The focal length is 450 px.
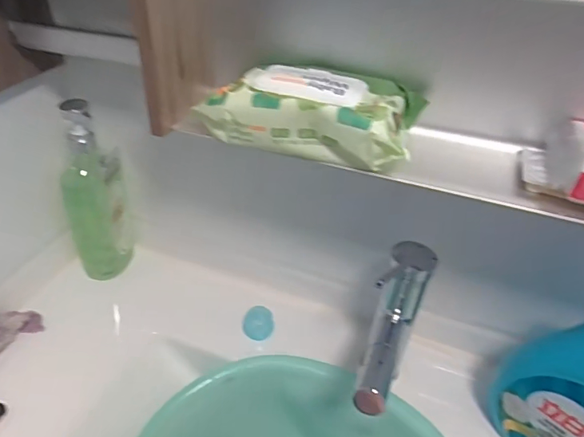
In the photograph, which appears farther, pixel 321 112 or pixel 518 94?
pixel 518 94

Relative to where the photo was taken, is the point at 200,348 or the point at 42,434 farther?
the point at 200,348

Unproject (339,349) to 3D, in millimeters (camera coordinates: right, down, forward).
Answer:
(62, 177, 612)

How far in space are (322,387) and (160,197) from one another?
13.89 inches

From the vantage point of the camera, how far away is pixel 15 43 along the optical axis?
49.7cm

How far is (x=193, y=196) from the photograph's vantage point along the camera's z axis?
0.662m

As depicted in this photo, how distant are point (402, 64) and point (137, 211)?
1.392 ft

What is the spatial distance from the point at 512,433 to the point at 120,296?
54.5cm

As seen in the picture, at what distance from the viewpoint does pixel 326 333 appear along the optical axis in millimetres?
617

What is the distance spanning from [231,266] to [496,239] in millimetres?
374

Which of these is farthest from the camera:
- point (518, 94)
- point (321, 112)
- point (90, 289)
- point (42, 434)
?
point (90, 289)

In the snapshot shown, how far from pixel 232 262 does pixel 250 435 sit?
231mm

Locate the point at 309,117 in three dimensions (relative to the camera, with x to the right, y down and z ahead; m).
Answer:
(0.014, -0.083, 0.372)

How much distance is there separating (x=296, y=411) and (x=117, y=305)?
0.302 meters

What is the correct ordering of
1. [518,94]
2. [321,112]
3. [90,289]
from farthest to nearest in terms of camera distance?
[90,289] → [518,94] → [321,112]

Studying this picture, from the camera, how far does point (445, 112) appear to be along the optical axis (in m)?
0.504

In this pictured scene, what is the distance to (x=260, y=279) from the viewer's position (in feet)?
2.125

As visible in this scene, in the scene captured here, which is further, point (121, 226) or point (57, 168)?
point (121, 226)

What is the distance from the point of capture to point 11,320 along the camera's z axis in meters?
0.577

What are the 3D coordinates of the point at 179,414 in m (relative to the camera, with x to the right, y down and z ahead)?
(-0.135, 0.235, 0.528)

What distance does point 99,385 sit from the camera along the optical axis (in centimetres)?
58.0

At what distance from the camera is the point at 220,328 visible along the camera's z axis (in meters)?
0.639

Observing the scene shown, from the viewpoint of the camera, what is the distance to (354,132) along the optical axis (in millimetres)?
360
